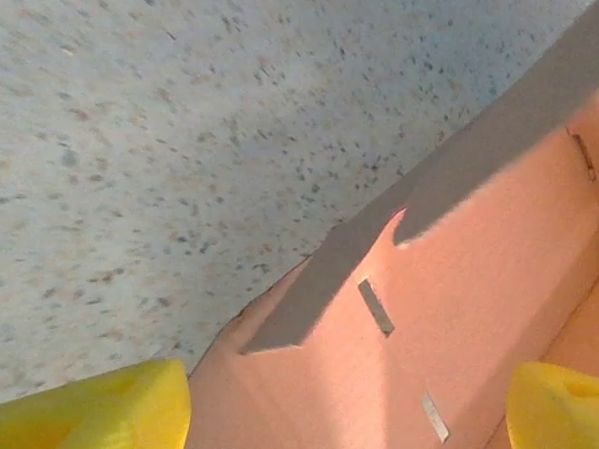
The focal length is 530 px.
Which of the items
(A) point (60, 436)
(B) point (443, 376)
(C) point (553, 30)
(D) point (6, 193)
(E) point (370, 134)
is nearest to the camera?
(A) point (60, 436)

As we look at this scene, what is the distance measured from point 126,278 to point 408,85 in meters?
0.141

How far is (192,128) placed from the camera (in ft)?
0.612

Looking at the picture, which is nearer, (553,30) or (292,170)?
(292,170)

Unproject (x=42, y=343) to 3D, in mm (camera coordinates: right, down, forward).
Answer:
(-76, 35, 163)

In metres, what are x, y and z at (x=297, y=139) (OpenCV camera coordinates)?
(-0.001, -0.033, 0.203)

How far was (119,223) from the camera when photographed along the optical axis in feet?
0.571

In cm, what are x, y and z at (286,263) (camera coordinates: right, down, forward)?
(-0.4, 1.4, 19.6)

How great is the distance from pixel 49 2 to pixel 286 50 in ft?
0.272

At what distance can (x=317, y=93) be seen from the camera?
208 mm

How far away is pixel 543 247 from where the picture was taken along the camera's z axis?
0.735ft

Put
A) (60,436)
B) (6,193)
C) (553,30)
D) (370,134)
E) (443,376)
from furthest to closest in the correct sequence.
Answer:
(553,30)
(370,134)
(443,376)
(6,193)
(60,436)

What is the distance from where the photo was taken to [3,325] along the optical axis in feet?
0.522

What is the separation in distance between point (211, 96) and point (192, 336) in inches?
3.31

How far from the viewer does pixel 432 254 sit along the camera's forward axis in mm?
196

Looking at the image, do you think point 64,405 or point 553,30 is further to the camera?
point 553,30

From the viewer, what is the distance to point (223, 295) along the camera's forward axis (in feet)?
0.610

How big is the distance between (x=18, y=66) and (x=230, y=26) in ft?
0.238

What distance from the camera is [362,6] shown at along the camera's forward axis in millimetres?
221

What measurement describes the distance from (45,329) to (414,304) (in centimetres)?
12.1

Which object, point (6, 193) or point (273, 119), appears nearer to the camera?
point (6, 193)

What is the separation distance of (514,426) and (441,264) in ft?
0.363

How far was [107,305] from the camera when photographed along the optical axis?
17.1 cm
